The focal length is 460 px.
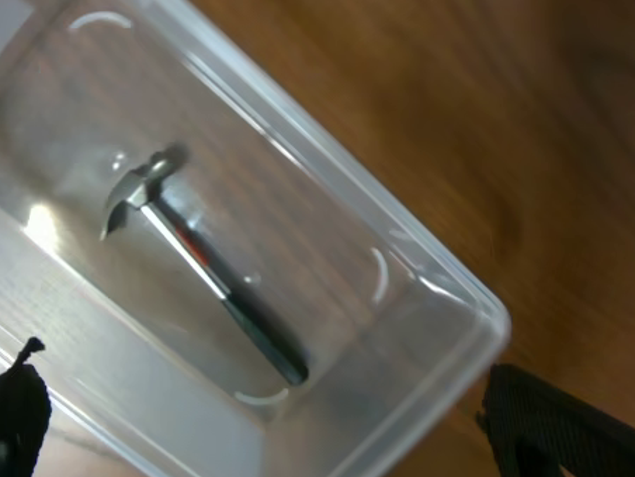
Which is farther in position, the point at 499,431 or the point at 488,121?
the point at 488,121

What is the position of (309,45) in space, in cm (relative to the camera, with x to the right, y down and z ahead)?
(-0.6, -12.5, 29.6)

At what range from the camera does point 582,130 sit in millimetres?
333

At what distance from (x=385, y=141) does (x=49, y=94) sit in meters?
0.224

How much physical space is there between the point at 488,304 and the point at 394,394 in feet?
0.242

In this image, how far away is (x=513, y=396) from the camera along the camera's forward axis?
8.8 centimetres

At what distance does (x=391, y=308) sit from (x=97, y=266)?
209 mm

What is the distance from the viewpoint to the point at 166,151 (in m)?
0.293

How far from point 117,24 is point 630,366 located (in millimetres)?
438

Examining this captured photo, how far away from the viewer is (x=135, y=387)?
0.319 m

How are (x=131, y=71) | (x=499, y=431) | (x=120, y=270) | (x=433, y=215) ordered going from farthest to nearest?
(x=433, y=215), (x=120, y=270), (x=131, y=71), (x=499, y=431)

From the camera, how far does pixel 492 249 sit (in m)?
0.339

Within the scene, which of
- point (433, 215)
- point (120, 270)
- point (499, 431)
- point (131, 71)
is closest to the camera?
point (499, 431)

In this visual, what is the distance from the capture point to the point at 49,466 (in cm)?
31.9

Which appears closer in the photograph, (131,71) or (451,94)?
(131,71)

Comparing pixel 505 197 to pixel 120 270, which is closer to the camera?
pixel 120 270

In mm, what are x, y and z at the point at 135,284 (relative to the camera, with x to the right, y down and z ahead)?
(-127, 32, 306)

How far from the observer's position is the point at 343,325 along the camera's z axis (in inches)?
13.10

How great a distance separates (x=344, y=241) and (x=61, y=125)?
0.674 ft

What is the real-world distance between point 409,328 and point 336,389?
0.065m

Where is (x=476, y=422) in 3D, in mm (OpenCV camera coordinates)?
(119, 139, 362)

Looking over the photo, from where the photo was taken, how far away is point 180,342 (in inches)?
12.50

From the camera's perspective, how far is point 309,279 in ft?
1.059
